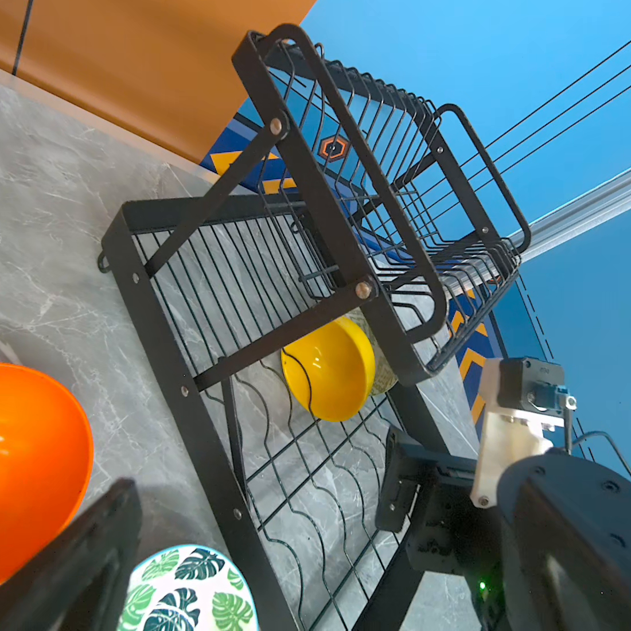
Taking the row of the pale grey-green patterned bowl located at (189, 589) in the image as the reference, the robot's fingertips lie above it.
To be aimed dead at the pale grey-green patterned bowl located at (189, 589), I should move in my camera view down.
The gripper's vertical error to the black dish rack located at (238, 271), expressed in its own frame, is 11.2 cm down.
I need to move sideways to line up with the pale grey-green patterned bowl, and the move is 10.5 cm to the left.
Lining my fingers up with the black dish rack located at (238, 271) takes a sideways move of 11.3 cm to the left.
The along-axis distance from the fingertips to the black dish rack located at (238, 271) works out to 35.9 cm.
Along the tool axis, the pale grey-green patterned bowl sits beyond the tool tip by 9.5 cm.
